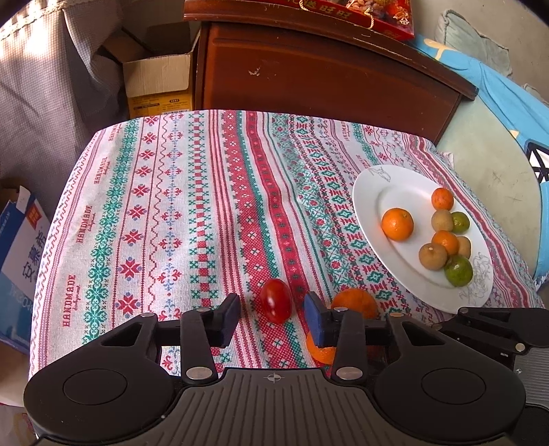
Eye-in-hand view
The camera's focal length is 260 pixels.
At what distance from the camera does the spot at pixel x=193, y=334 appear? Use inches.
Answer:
3.2 inches
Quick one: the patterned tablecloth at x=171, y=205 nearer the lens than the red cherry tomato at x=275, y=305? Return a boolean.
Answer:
false
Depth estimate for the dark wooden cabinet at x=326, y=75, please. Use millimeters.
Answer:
295 millimeters
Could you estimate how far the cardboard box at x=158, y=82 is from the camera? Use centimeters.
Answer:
35.3 centimeters
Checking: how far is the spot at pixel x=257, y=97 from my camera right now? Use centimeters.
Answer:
31.0 centimeters
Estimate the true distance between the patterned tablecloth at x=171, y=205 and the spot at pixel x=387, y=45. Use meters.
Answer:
0.334 meters
